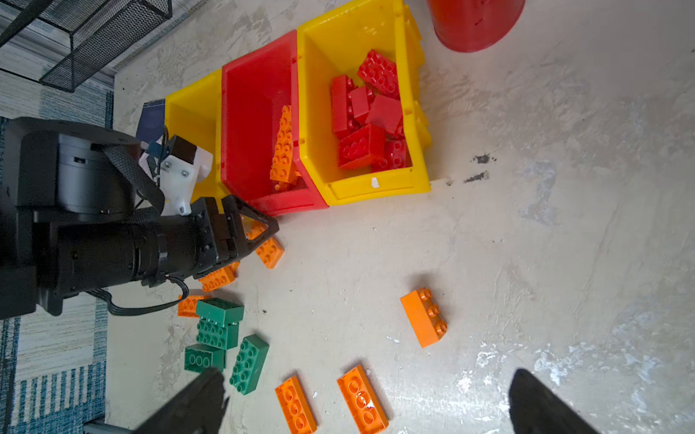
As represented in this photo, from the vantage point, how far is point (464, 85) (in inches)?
12.10

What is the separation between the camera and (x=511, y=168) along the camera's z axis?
275 mm

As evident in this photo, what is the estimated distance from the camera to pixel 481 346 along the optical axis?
10.67 inches

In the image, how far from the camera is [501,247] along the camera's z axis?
27.1 cm

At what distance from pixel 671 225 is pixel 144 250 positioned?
1.443 feet

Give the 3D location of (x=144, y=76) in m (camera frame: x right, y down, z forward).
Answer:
(-0.432, -0.281, 0.666)

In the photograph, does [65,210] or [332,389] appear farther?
[332,389]

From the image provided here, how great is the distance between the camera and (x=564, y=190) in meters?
0.251

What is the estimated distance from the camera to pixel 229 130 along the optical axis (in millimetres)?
379

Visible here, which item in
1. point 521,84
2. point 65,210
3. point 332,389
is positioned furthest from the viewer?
point 332,389

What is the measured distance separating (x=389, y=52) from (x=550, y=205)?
0.232m

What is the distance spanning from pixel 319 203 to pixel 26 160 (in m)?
0.224

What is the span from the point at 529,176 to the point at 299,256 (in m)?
0.283

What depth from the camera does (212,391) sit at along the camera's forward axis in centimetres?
9.0

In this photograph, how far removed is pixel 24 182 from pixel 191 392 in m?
0.215

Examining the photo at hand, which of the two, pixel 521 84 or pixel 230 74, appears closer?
pixel 521 84

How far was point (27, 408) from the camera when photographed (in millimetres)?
573

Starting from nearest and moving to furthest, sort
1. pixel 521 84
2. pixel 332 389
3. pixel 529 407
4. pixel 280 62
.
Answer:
pixel 529 407, pixel 521 84, pixel 332 389, pixel 280 62

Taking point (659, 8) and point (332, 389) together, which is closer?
point (659, 8)

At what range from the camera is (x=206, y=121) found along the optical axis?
0.478 m

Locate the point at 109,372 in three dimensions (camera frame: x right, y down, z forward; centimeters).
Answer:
(-46.8, 29.0, 60.4)

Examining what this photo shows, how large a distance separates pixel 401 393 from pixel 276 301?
0.647ft

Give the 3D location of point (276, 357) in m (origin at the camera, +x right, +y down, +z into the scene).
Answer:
(-0.094, 0.178, 0.397)
